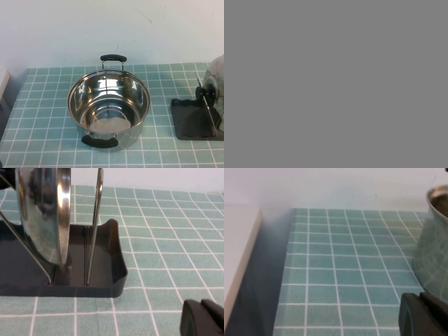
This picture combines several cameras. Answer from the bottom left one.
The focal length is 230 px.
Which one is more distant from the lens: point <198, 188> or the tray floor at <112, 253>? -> point <198, 188>
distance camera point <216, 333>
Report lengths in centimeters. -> 8.4 cm
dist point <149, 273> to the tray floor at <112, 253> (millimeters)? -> 71 mm
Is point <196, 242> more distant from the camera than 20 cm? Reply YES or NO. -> YES
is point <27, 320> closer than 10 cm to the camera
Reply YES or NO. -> NO
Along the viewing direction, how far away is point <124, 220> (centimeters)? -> 50.5 cm
